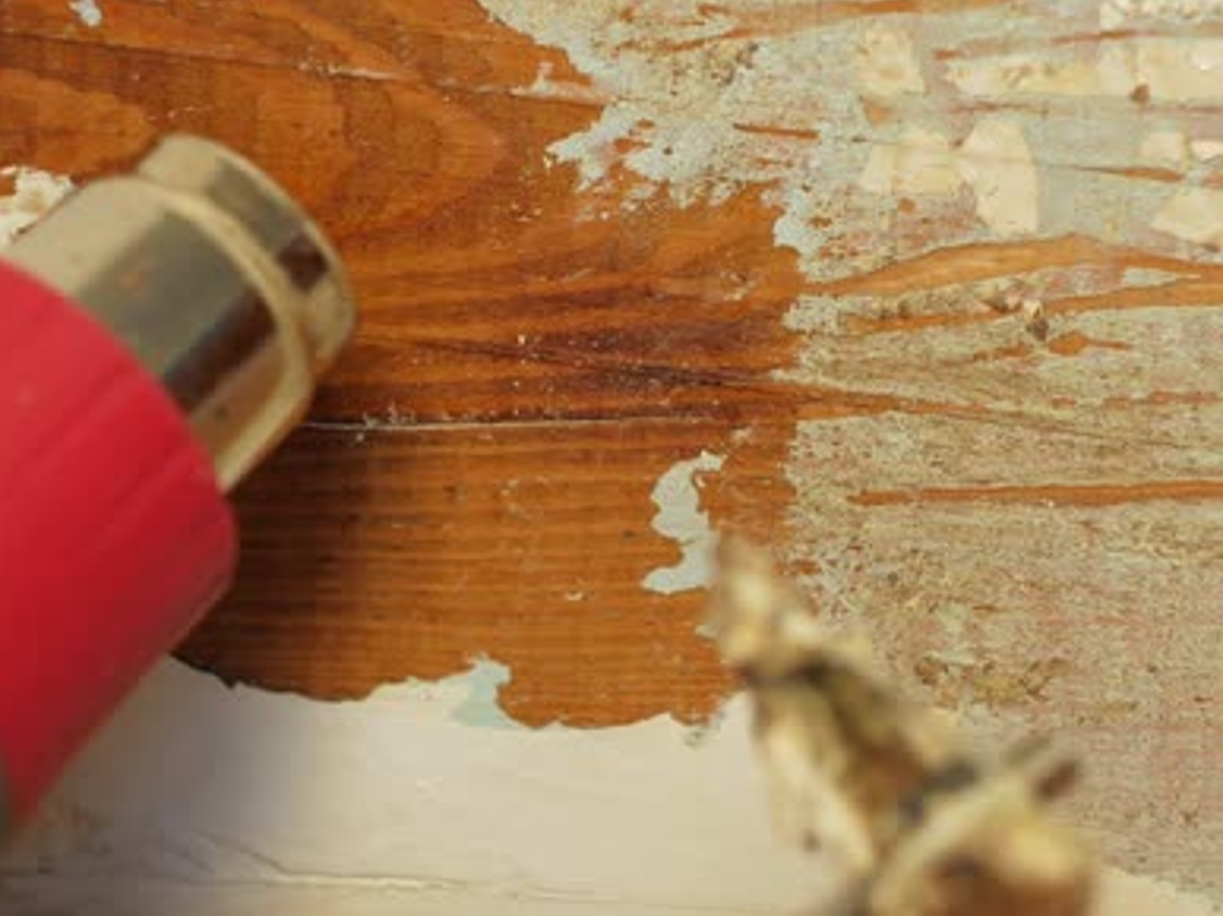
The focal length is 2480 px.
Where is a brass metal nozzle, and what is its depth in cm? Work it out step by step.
Pixel: (203, 289)
Endpoints: (99, 181), (308, 402)
Size in the image = √((308 - 99)² + (402 - 181)²) = 304 px
Physical size ≈ 3.5 cm
Distance from the camera = focal length · physical size / size in the image = 2480 · 3.5 / 304 = 28.6 cm
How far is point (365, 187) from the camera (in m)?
0.32
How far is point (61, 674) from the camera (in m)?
0.28
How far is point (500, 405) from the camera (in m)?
0.33
